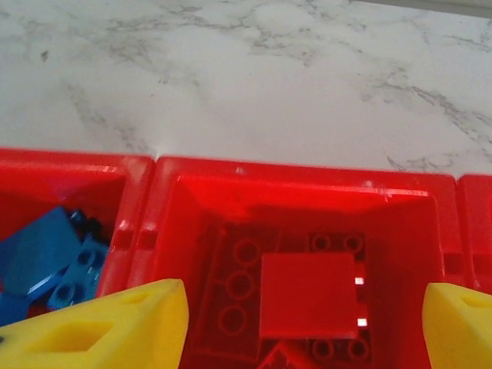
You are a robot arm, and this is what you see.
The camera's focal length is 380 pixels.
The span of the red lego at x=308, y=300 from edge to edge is 38 millimetres.
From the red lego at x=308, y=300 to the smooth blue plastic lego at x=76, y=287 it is 103 millimetres.
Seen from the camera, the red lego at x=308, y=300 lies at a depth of 151 millimetres.
